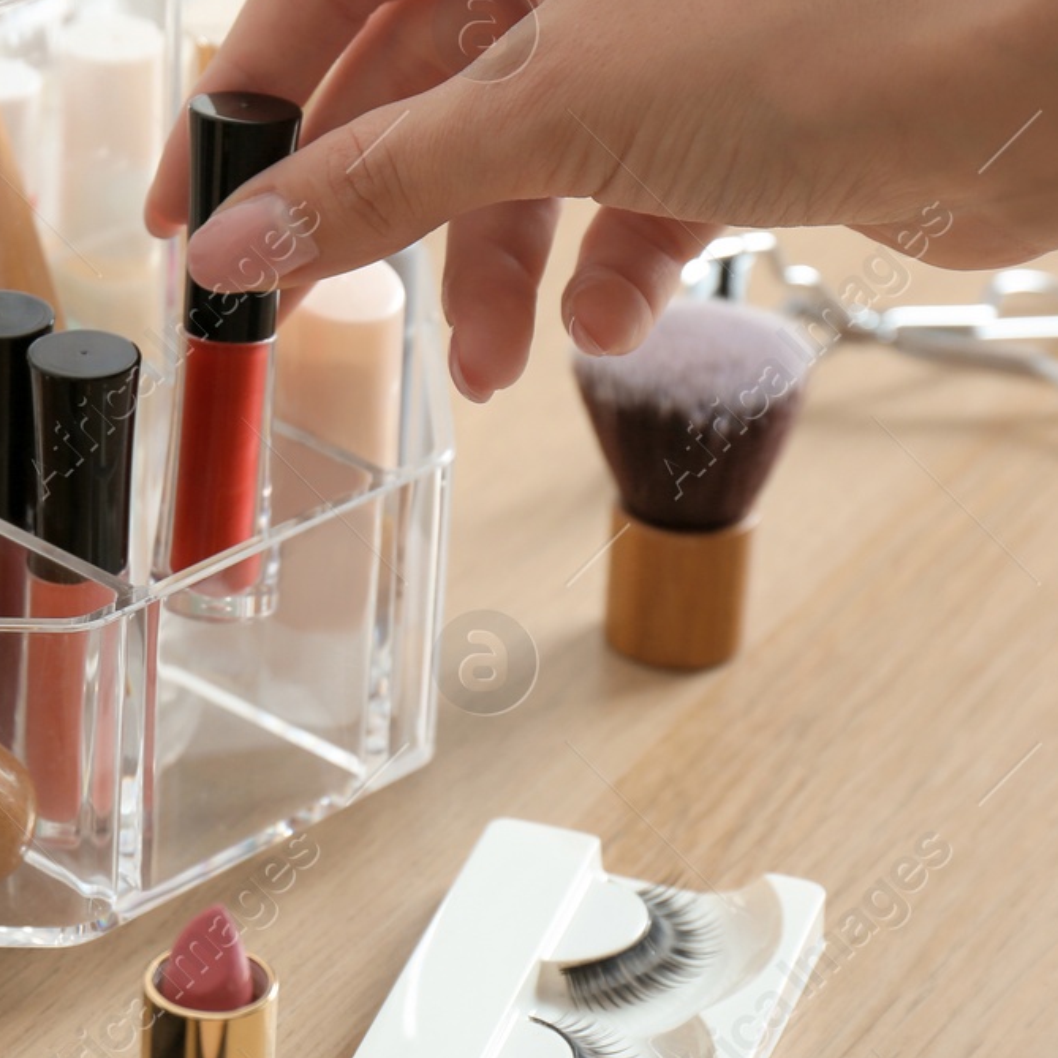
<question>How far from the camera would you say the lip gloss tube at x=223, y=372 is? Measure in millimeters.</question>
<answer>636 millimeters.</answer>
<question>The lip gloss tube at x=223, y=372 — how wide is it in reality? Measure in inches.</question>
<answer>0.7 inches.</answer>
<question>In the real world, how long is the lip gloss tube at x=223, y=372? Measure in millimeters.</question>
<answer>94 millimeters.</answer>
